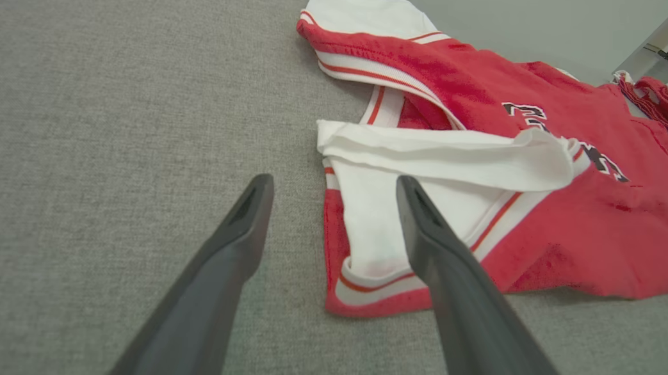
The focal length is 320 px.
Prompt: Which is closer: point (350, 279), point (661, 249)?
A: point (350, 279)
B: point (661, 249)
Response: A

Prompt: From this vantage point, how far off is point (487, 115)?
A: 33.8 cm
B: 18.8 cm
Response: B

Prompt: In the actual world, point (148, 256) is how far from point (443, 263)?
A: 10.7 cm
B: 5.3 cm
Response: A

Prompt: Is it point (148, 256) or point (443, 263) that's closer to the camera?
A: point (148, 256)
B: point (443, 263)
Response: B

